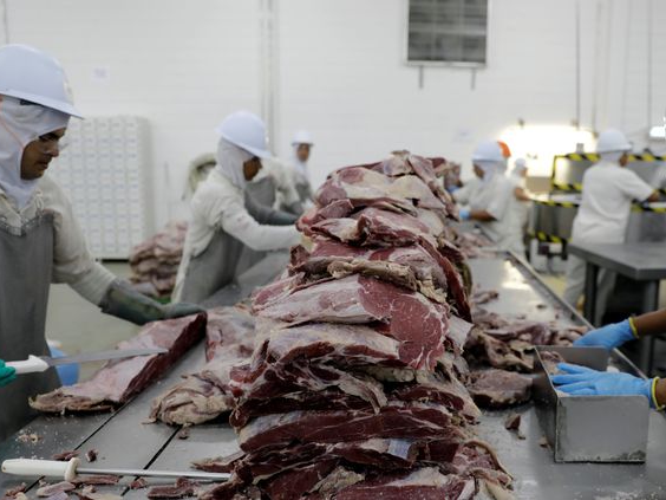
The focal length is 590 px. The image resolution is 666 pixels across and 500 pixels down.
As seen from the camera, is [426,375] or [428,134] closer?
[426,375]

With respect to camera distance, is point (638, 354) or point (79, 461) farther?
point (638, 354)

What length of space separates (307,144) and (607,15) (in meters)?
5.52

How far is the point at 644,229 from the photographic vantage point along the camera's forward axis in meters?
6.66

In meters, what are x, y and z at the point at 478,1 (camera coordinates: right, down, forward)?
(2.37, -4.03, 9.45)

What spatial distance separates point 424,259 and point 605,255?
11.9ft

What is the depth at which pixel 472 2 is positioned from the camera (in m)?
9.46

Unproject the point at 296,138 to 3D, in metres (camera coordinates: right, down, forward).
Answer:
(-0.54, -1.69, 9.10)

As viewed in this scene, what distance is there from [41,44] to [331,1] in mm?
4688

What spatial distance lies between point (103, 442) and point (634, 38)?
10.5 metres

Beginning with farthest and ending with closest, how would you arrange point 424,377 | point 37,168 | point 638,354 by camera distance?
point 638,354 → point 37,168 → point 424,377

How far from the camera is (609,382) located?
171 cm

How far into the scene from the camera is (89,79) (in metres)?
9.97

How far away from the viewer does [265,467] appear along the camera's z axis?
1.36 meters

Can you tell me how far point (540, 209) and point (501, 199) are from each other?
2.00 meters

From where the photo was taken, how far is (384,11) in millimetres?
9619

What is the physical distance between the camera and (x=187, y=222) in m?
8.46

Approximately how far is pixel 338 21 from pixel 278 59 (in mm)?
1159

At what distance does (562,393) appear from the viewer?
166 centimetres

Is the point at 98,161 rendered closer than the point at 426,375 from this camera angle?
No

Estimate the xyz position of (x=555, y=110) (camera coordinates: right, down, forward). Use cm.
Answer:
(381, -239, 985)

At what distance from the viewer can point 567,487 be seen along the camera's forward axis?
1.47 metres

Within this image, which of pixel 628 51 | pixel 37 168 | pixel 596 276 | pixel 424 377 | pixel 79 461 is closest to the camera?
pixel 424 377
